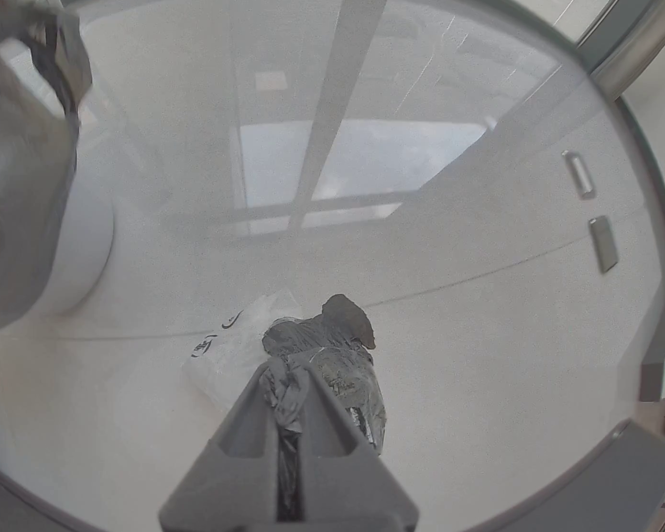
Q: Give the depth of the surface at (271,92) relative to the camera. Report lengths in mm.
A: The distance between the camera and the surface at (271,92) comes out to 269 mm.
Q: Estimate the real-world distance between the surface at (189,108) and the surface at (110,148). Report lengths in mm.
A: A string stretched from the surface at (189,108) to the surface at (110,148) would measure 118 mm.
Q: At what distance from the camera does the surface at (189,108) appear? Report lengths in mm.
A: The z-distance from the camera to the surface at (189,108) is 240 mm.
